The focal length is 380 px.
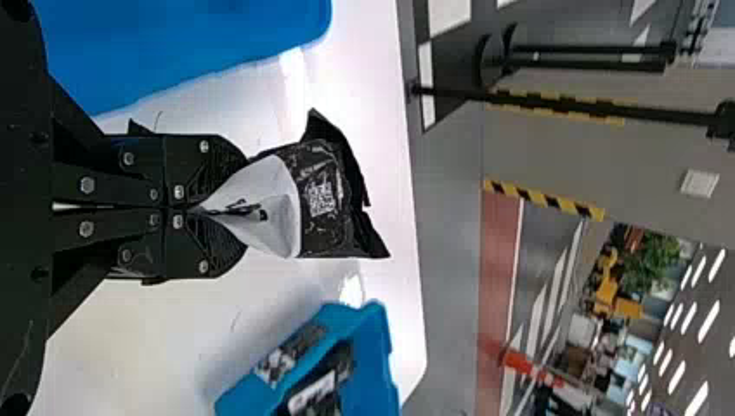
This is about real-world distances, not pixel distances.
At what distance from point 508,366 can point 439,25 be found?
427.3cm

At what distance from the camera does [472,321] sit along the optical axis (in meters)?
3.44

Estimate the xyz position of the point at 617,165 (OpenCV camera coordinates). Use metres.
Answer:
(1.381, -0.227, 2.057)

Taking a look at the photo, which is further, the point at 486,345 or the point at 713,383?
the point at 713,383

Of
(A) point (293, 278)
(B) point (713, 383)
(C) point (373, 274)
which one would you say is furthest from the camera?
(B) point (713, 383)

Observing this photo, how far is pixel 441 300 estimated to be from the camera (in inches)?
109.02

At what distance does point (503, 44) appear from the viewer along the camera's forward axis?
94.54 inches

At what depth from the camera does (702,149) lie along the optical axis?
177.4 cm

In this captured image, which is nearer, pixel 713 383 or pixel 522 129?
pixel 522 129

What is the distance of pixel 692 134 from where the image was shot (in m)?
1.77

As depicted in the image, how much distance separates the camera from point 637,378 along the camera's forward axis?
7531 mm

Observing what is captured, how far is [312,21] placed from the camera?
11.12 inches

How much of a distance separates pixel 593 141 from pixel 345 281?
2.07m

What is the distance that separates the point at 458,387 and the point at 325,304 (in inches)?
143.94

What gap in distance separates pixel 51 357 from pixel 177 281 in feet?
0.32

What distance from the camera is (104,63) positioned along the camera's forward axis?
0.722 ft

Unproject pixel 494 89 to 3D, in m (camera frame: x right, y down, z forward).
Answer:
(0.806, -0.747, 2.376)

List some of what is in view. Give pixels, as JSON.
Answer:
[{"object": "small square printed code", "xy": [321, 198]}, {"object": "white panel", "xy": [273, 205]}]
